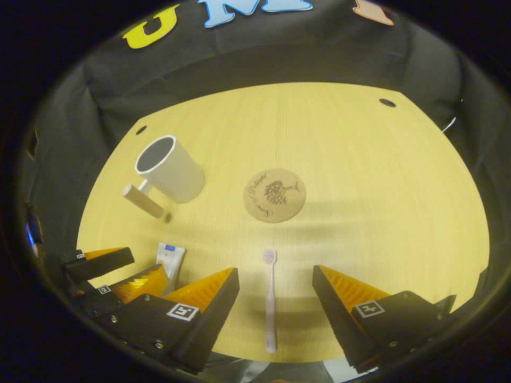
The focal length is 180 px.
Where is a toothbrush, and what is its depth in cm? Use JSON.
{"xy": [269, 253], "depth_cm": 22.1}
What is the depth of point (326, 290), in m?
0.114
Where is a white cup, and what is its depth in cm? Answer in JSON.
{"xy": [165, 165], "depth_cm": 19.2}
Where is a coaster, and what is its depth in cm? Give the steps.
Location: (274, 196)
Edges: (243, 195), (305, 195)
Apparent size = 305 − 243 = 62 px
Real size ≈ 9.2 cm
Distance from the camera = focal length × real size / apparent size = 180 × 9.2 / 62 = 26.7 cm
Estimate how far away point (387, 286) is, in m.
0.174
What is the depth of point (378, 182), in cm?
24.7
